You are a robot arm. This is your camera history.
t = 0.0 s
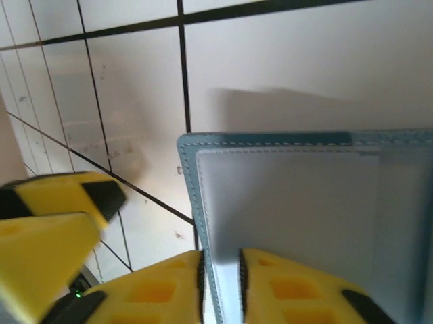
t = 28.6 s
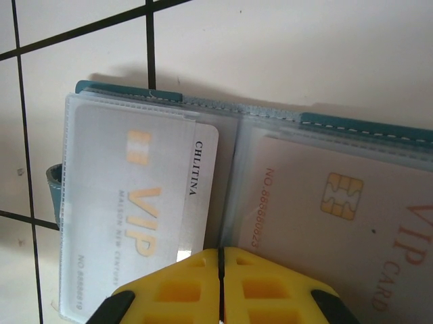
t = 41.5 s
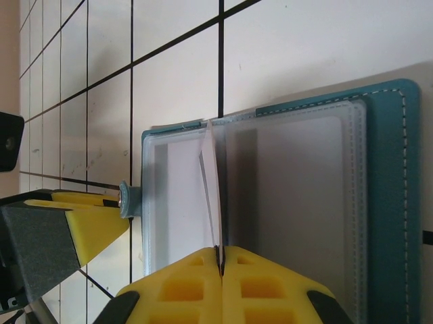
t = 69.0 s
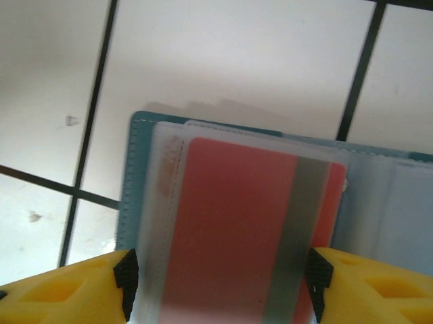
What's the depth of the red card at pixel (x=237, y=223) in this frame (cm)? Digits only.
9.0
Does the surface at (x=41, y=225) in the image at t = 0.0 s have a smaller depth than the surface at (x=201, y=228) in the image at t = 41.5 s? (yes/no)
Yes.
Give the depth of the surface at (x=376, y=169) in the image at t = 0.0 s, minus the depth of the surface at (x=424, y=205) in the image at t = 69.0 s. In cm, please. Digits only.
-2.2
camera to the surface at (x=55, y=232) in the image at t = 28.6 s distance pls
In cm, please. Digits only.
15.1
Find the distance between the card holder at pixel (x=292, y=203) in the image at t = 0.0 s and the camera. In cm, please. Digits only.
8.4
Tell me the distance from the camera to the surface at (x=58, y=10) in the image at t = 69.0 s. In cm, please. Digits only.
11.2
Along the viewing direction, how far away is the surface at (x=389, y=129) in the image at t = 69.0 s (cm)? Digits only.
9.5
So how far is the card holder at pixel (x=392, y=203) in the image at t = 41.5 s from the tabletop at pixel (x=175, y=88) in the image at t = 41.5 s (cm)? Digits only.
13.3
